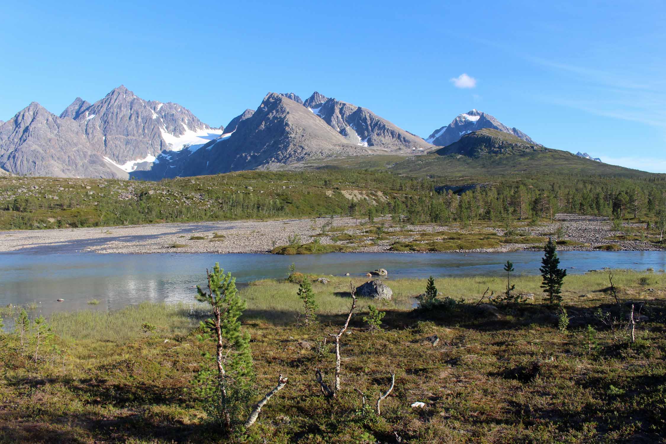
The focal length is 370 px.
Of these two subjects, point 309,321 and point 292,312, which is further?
point 292,312

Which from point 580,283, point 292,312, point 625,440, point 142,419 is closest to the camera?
point 625,440

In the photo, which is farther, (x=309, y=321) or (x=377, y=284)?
(x=377, y=284)

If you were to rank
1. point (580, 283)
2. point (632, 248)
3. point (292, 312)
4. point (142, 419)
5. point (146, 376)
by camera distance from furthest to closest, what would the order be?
point (632, 248) → point (580, 283) → point (292, 312) → point (146, 376) → point (142, 419)

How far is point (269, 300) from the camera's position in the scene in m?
35.3

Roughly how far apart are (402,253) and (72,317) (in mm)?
52395

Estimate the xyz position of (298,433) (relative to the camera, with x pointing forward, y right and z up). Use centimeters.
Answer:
(1108, -105, -637)

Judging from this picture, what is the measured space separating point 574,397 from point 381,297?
21751 millimetres

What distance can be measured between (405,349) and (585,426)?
979 centimetres

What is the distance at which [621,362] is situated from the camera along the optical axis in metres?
15.3

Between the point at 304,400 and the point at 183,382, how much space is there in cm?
574

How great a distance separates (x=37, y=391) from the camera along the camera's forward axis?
1381 cm

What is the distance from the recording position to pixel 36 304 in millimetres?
34250

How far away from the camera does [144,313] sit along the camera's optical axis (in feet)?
99.6

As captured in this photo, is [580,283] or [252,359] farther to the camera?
[580,283]

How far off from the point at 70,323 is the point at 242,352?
74.4 feet

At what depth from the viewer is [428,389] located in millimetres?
14242

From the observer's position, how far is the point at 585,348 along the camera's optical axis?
684 inches

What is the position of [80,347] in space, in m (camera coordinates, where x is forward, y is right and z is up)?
(21.27, -14.59, -7.28)

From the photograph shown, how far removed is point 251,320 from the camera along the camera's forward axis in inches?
1097

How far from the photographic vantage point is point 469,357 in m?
17.7

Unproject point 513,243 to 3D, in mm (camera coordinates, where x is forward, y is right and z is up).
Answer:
(77938, 38197, -4544)

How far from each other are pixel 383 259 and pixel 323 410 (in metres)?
51.8
